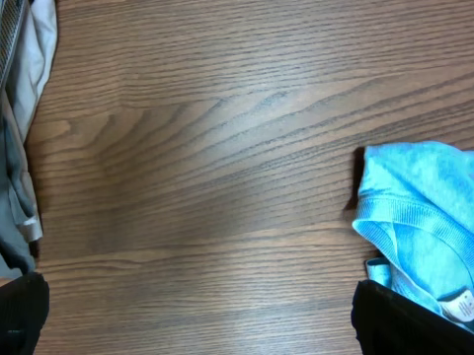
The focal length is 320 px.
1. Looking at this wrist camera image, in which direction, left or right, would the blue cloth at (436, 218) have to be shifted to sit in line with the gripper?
Left.
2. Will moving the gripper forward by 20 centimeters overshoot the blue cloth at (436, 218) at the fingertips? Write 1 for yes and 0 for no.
1
